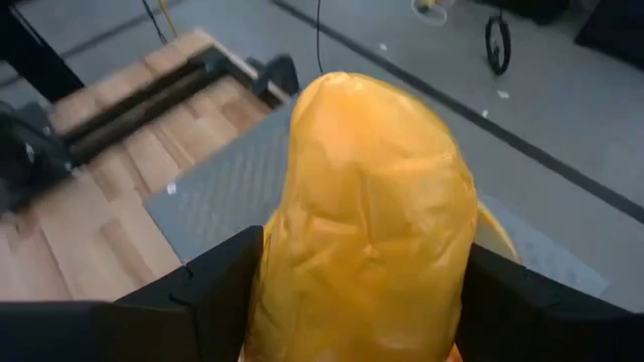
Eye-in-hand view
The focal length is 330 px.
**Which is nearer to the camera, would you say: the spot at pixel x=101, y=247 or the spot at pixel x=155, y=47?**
the spot at pixel x=101, y=247

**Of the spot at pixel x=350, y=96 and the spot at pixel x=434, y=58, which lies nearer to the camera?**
the spot at pixel x=350, y=96

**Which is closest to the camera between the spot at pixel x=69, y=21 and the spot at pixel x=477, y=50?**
the spot at pixel x=477, y=50

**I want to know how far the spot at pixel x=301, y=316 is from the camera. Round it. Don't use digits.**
seven centimetres

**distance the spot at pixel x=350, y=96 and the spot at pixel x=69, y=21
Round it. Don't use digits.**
three hundred thirty-two centimetres

